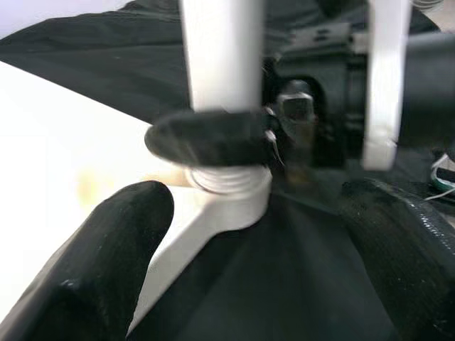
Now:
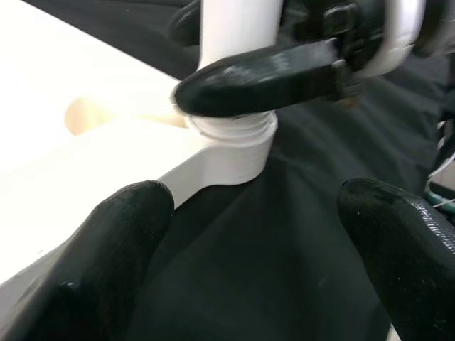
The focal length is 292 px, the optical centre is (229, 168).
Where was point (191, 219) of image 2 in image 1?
[213, 268]
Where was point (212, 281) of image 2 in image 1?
[239, 331]
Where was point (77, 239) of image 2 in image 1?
on the gripper
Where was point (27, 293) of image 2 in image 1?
on the gripper
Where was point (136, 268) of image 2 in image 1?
on the gripper
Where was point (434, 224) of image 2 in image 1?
on the gripper
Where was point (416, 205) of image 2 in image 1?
on the gripper
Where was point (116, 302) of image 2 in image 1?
on the gripper
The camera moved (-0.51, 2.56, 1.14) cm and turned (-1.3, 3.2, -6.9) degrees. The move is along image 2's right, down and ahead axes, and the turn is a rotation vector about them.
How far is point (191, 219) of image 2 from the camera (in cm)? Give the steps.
Same point in image 1: (213, 268)
Lens distortion: small
Without the rotation = (213, 268) rotated by (1.3, -3.2, 6.9) degrees = (185, 258)
Shift in y = 258 - 219 = 39 px
Pixels from centre = 258 - 168 = 90 px
Depth = (focal length * move down - pixels from centre * move ahead) / shift = (292 * 2.56 - 90 * 1.14) / 39 = (747.52 - 102.6) / 39 = 644.92 / 39 = 16.5 cm
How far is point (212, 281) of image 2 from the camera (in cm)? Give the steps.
Same point in image 1: (239, 331)
Lens distortion: small
Without the rotation = (239, 331) rotated by (1.3, -3.2, 6.9) degrees = (204, 322)
Shift in y = 322 - 281 = 41 px
Pixels from centre = 322 - 168 = 154 px
Depth = (focal length * move down - pixels from centre * move ahead) / shift = (292 * 2.56 - 154 * 1.14) / 41 = (747.52 - 175.56) / 41 = 571.96 / 41 = 14.0 cm
